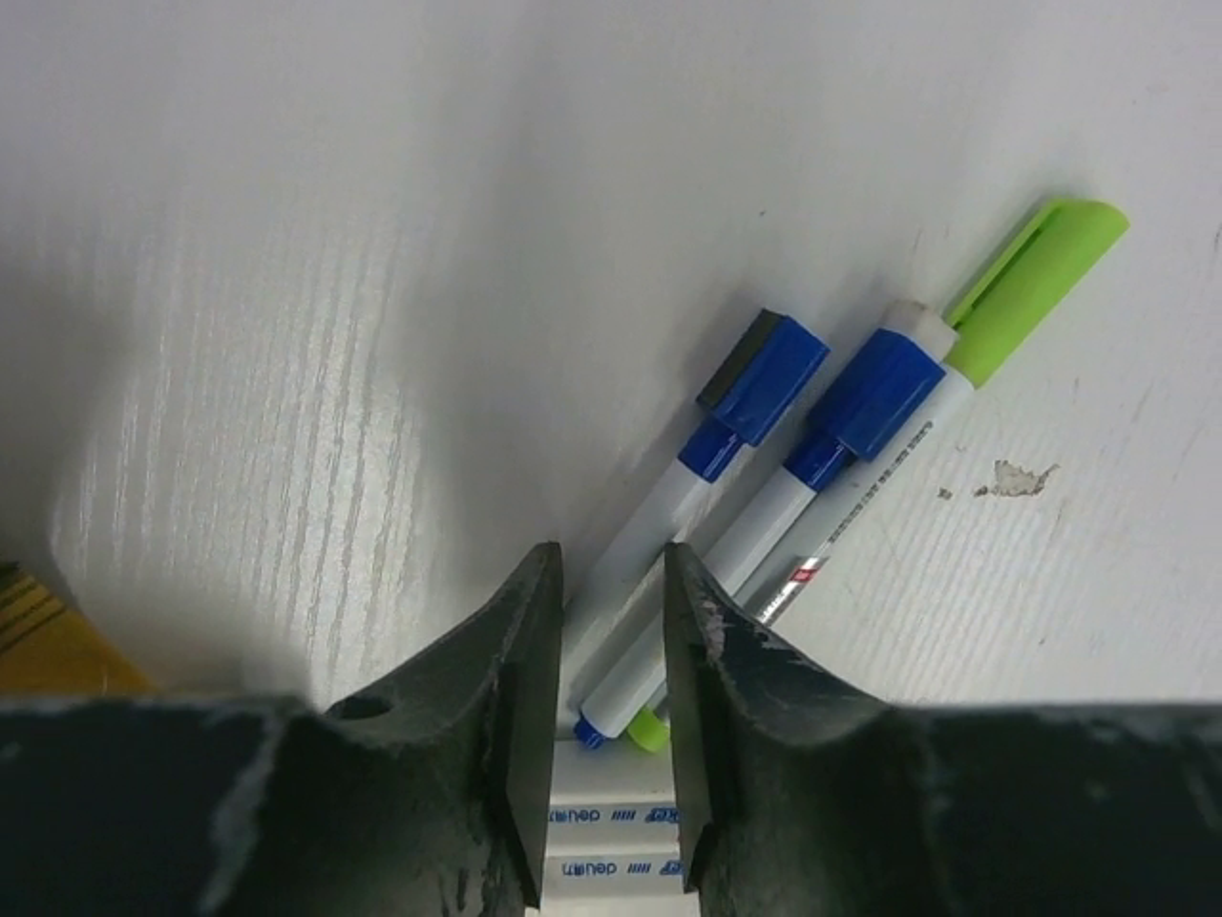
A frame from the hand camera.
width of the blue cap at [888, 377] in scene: 1.5 centimetres
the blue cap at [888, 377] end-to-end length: 3.2 centimetres
